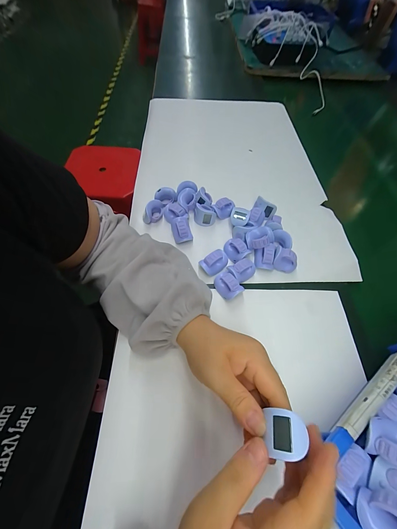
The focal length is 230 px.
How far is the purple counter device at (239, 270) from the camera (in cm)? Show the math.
Endpoints: (233, 276), (253, 263)
Physical span ≈ 3.5 cm
Apparent span = √((253 - 233)² + (276 - 263)²) = 24 px
Distance from the camera = focal length · physical span / apparent span = 230 · 3.5 / 24 = 33.5 cm
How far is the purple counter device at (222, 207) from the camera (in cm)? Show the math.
Endpoints: (215, 212), (234, 203)
Physical span ≈ 3.6 cm
Apparent span = √((234 - 215)² + (212 - 203)²) = 21 px
Distance from the camera = focal length · physical span / apparent span = 230 · 3.6 / 21 = 39.4 cm
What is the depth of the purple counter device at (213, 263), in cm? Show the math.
Endpoints: (203, 271), (225, 254)
Physical span ≈ 4.2 cm
Apparent span = √((225 - 203)² + (271 - 254)²) = 28 px
Distance from the camera = focal length · physical span / apparent span = 230 · 4.2 / 28 = 34.5 cm
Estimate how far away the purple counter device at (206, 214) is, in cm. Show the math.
Endpoints: (205, 204), (205, 226)
Physical span ≈ 3.7 cm
Apparent span = 226 - 204 = 22 px
Distance from the camera = focal length · physical span / apparent span = 230 · 3.7 / 22 = 38.7 cm
